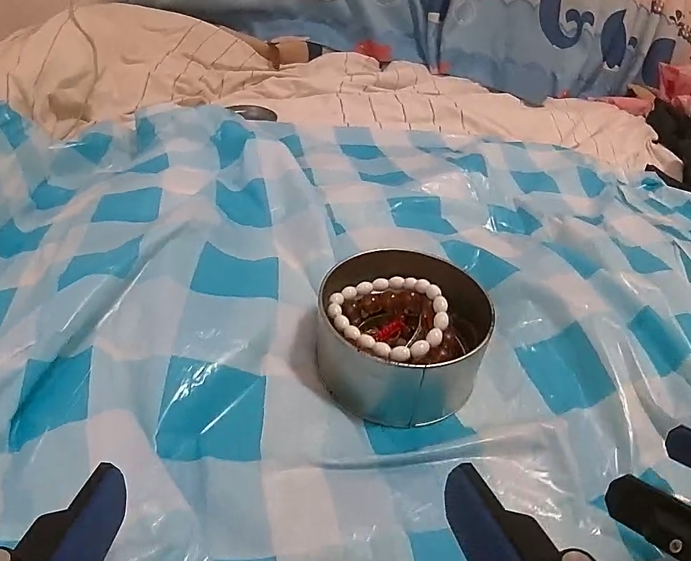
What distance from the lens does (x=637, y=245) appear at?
38.8 cm

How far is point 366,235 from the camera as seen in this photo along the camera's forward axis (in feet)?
1.229

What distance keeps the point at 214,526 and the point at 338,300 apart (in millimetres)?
138

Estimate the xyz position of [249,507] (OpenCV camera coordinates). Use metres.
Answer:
(-0.040, 0.098, 0.171)

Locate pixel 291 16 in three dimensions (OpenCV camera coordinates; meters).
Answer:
(-0.106, -0.661, 0.956)

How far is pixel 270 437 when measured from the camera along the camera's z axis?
0.656 feet

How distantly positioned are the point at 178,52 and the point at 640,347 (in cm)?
98.1

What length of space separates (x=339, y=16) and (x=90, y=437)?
3.517 ft

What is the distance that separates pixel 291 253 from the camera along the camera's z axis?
1.081 ft

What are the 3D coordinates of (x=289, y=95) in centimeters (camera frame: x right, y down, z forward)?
(-9.3, -34.8, 77.6)

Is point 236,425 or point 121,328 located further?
point 121,328

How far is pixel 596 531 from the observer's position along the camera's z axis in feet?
0.553

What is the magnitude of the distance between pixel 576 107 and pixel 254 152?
0.908 meters

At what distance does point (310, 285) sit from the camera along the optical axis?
0.992 feet

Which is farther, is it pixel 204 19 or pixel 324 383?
pixel 204 19

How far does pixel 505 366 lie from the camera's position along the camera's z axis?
262 millimetres

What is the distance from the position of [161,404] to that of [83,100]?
64.6cm

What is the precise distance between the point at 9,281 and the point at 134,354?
15.3cm

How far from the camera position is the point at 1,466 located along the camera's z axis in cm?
15.5

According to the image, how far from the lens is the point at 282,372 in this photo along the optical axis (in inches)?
9.43

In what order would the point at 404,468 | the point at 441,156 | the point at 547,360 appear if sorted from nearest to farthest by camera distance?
the point at 404,468 < the point at 547,360 < the point at 441,156

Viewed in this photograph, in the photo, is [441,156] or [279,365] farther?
[441,156]

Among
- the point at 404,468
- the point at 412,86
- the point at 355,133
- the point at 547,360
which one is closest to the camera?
the point at 404,468
